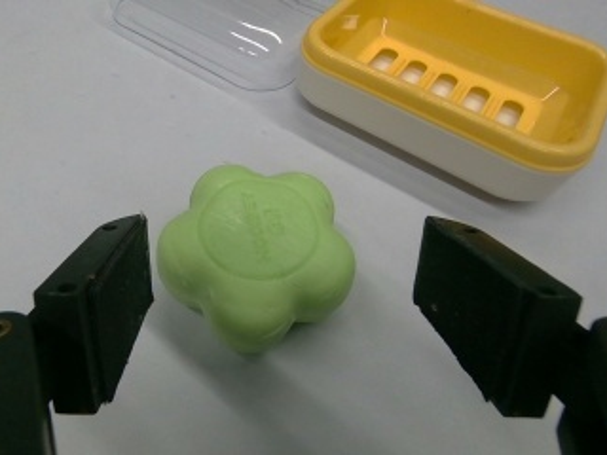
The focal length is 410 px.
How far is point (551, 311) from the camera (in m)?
0.069
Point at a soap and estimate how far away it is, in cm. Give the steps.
Pixel: (255, 254)
Opposite edges: (195, 186), (324, 315)
Apparent span = sqrt((324 - 195)^2 + (315 - 186)^2) = 182 px
Actual span ≈ 6.1 cm
Distance from the camera = focal length * actual span / apparent span = 410 * 6.1 / 182 = 13.7 cm
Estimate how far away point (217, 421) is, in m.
0.132
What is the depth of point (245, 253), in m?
0.126
